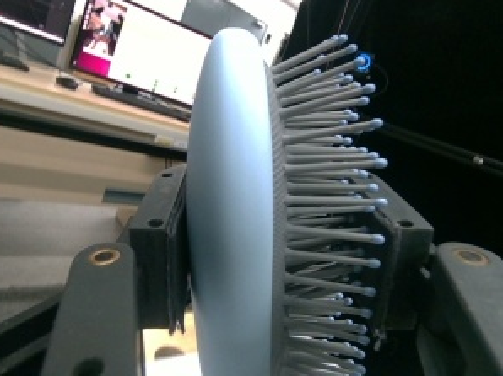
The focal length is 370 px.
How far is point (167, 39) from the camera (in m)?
1.69
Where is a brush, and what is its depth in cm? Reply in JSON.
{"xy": [274, 247], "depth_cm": 7.5}
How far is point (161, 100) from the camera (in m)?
1.79
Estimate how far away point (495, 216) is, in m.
1.03
